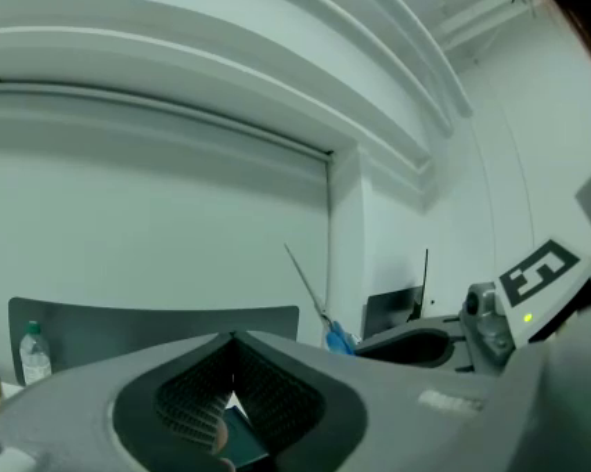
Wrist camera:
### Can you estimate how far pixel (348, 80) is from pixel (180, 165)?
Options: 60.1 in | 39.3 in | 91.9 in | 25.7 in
39.3 in

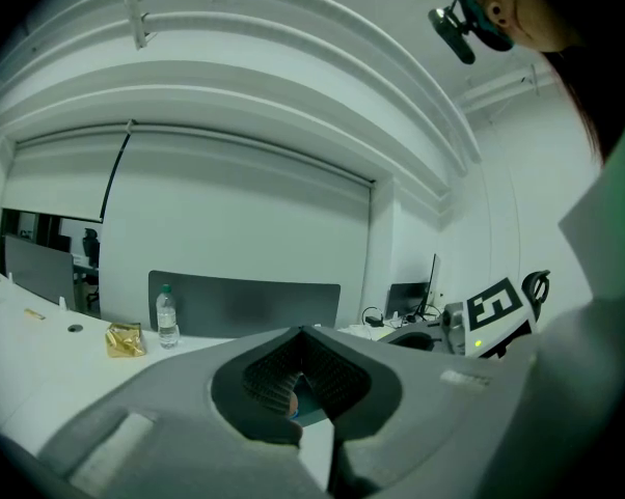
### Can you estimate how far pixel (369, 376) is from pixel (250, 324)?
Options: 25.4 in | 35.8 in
25.4 in

